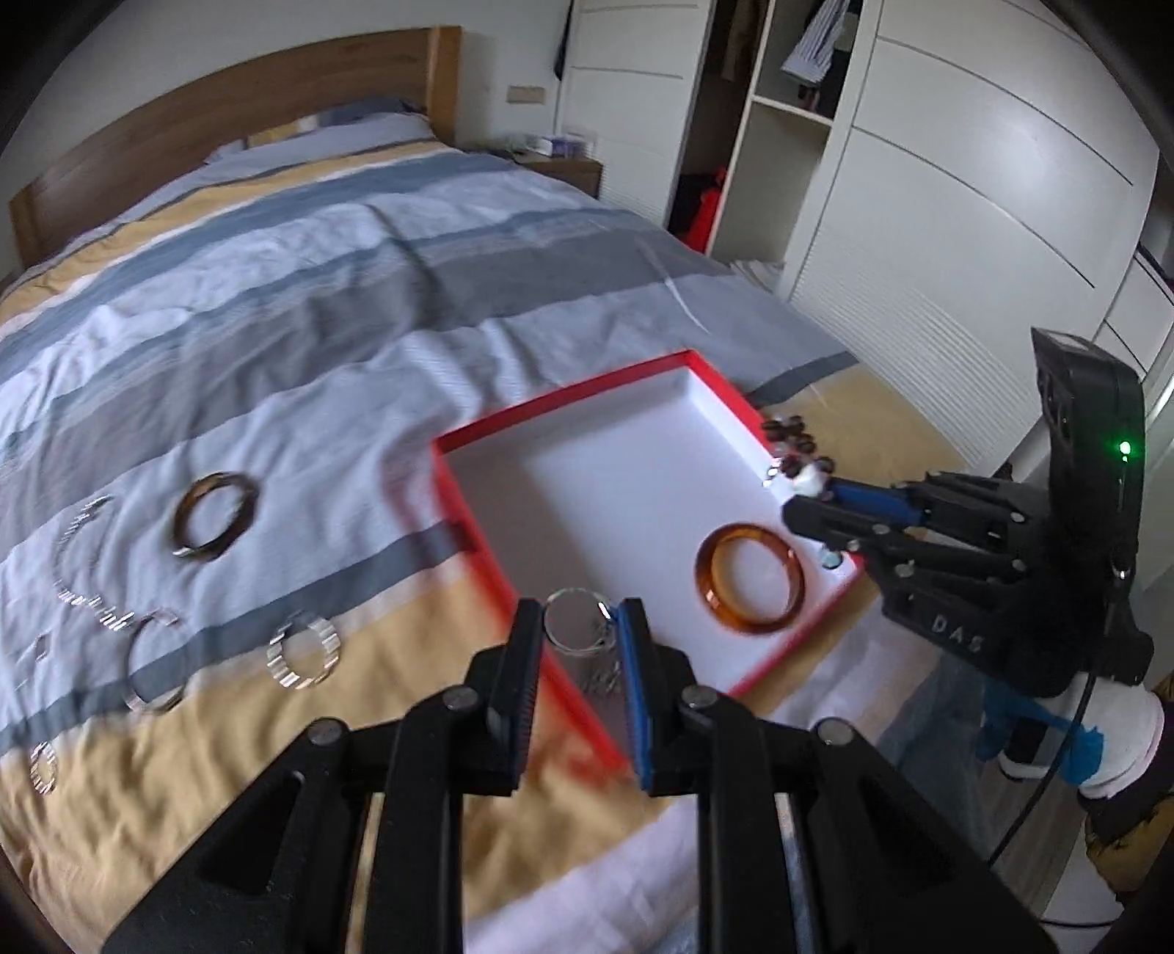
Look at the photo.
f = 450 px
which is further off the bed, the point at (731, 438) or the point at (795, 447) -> the point at (795, 447)
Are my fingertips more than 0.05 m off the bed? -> yes
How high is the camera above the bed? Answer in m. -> approx. 0.224 m
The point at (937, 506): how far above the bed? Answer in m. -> approx. 0.113 m
